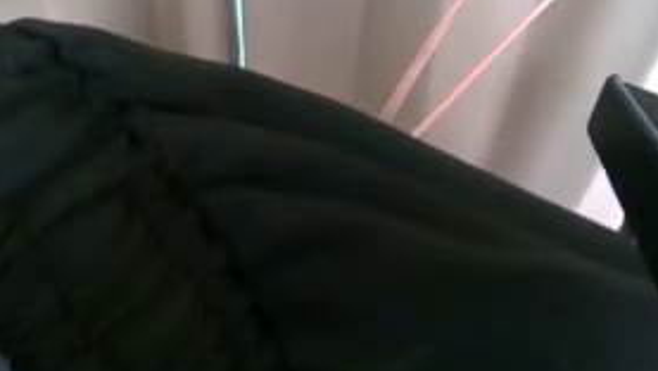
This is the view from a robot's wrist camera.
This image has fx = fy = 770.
How far from the camera would you say point (521, 153) is? Reply in plain English.
Answer:
Around 88.2 cm.
How far from the camera would you say point (549, 24) is? Reply in plain English.
Answer:
Around 74.3 cm.
How far from the camera would you say point (329, 67) is? Reply in plain English.
Answer:
Around 82.8 cm.
How far from the camera would you say point (319, 24) is? Reply in plain English.
Answer:
Around 76.6 cm.
How far from the camera would you say point (528, 86) is? Reply in plain English.
Answer:
Around 81.6 cm.
How far from the camera would you say point (298, 58) is? Reply in plain English.
Answer:
Around 78.9 cm.
